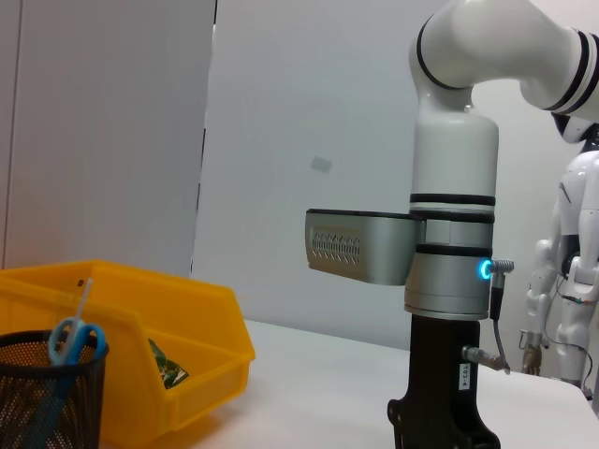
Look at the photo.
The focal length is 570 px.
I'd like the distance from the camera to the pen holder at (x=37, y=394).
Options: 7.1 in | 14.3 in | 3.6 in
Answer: 14.3 in
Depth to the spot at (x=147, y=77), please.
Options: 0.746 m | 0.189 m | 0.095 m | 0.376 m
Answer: 0.746 m
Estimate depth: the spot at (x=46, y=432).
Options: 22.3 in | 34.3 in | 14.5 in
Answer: 14.5 in
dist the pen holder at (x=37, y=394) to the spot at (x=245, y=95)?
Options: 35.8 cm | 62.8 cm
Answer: 62.8 cm
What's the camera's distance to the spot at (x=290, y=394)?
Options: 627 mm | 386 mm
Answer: 627 mm
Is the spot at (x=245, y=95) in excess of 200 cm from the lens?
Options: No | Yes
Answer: No
